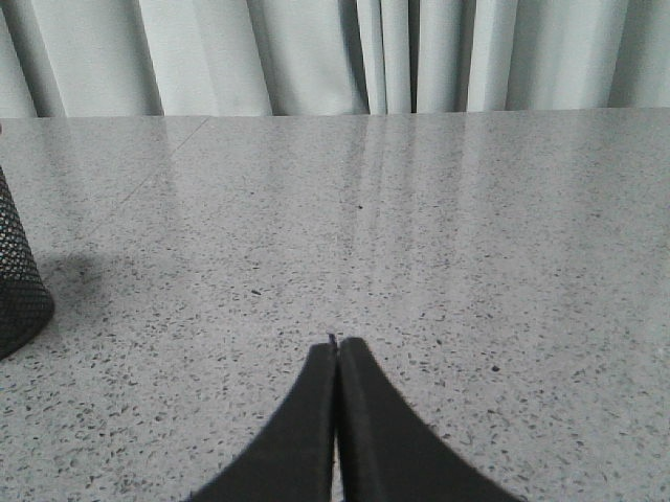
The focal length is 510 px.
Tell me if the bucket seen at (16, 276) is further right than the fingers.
no

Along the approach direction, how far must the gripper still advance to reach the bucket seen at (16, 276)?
4.8 in

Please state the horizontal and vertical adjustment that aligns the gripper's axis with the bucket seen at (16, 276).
5.9 in left, 1.2 in down

